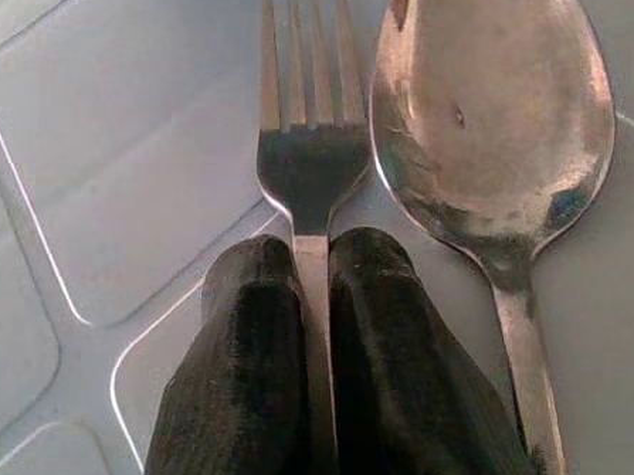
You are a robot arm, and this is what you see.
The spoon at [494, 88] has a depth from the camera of 4.3 in.
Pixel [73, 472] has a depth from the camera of 3.8 in.
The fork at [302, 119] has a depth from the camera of 4.7 in.
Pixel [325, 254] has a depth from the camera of 4.0 in.
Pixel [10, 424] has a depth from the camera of 4.0 in.
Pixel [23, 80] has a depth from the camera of 5.8 in.
